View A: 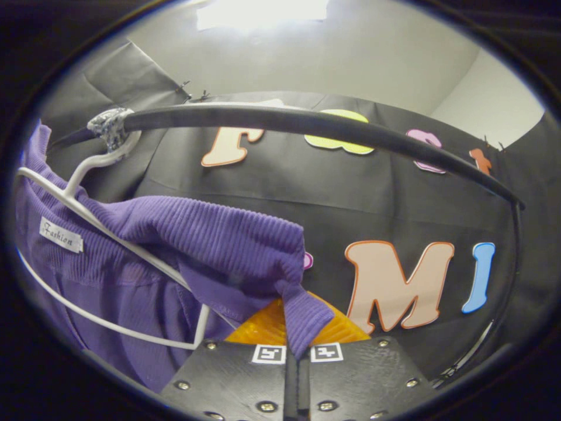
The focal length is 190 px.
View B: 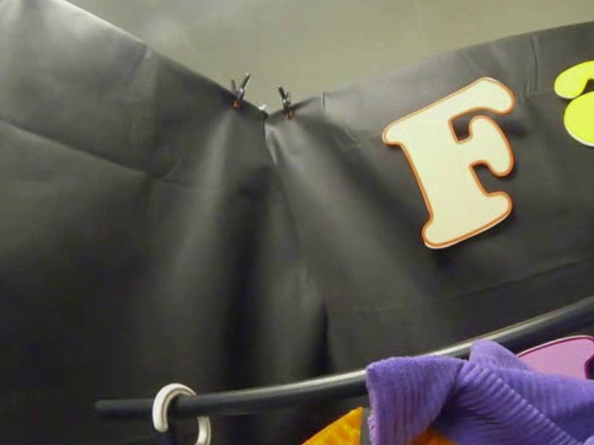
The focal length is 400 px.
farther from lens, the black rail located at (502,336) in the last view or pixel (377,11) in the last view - pixel (377,11) in the last view
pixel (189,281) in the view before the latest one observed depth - 13 cm
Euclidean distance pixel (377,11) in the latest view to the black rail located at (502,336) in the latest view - 181 cm
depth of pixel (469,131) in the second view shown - 66 cm
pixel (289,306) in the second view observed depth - 61 cm
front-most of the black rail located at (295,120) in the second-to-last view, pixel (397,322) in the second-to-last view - the black rail located at (295,120) in the second-to-last view
